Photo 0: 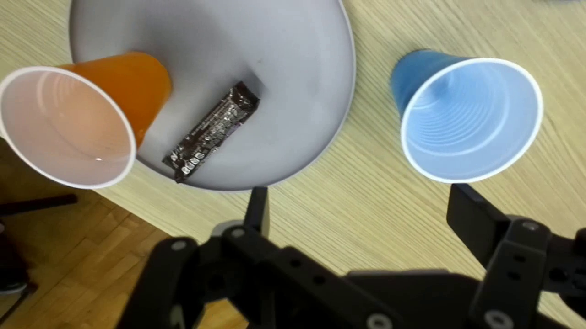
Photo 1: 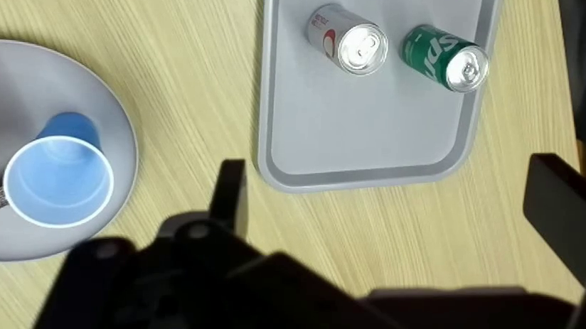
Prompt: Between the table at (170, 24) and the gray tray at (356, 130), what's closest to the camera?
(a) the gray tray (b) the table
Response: b

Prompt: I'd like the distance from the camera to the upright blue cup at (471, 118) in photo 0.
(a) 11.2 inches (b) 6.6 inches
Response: a

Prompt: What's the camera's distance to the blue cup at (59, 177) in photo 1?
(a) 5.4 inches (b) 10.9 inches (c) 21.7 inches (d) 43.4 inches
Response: c

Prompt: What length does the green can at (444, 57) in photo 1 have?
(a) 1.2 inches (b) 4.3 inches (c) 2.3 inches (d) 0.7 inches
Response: b

